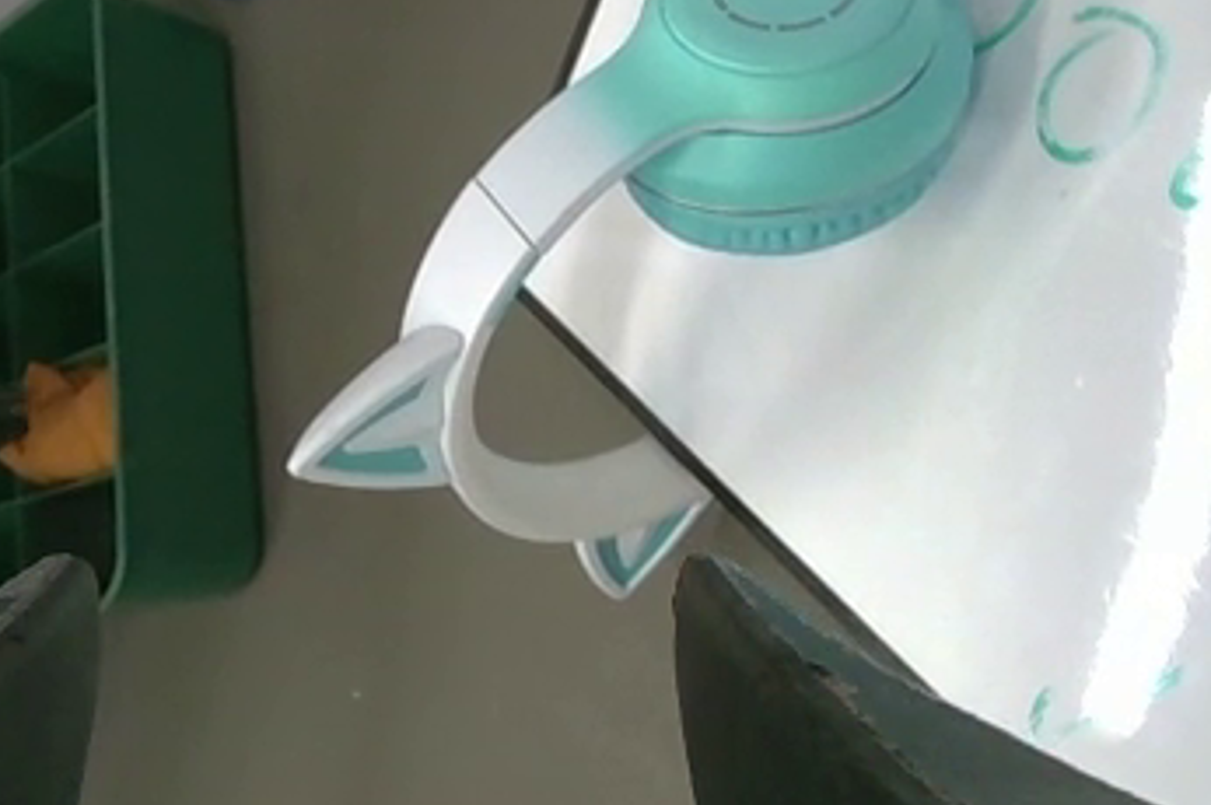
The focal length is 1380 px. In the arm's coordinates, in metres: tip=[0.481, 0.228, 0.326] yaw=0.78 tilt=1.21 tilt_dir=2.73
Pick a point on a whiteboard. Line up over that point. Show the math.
Whiteboard: pixel (1146, 435)
Going straight down, the gripper lands at: (1125, 621)
Error right in the image ≈ 0.010 m
Error up in the image ≈ 0.042 m
Image right, in the arm's axes = (cos(yaw), sin(yaw)) = (cos(0.78), sin(0.78)) = (0.711, 0.703)
Image up, in the arm's axes = (-sin(yaw), cos(yaw)) = (-0.703, 0.711)
Move = error right × image right + error up × image up = 0.010 × (0.711, 0.703) + 0.042 × (-0.703, 0.711) = (-0.022, 0.037) m
New position = tip + move = (0.481, 0.228) + (-0.022, 0.037) = (0.459, 0.265) m
Distance to move = √((-0.022)² + 0.037²) = 0.043 m
Lined up already (within 0.02 m)? 0.043 ≥ 0.02, so no
